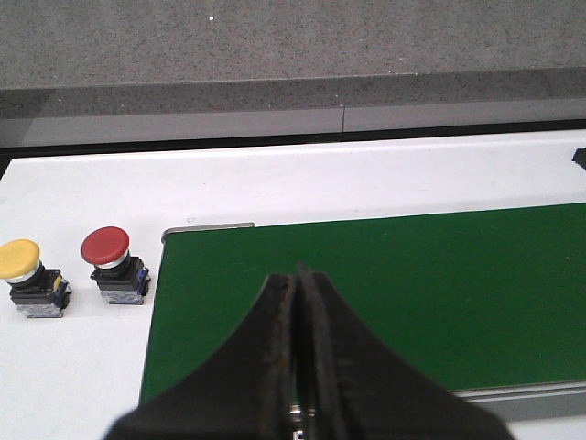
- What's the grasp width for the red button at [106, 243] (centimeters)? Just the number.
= 3.8
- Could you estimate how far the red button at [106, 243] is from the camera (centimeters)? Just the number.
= 37.2
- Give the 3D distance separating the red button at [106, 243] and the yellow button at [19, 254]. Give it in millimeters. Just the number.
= 68
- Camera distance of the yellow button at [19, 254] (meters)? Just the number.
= 0.365
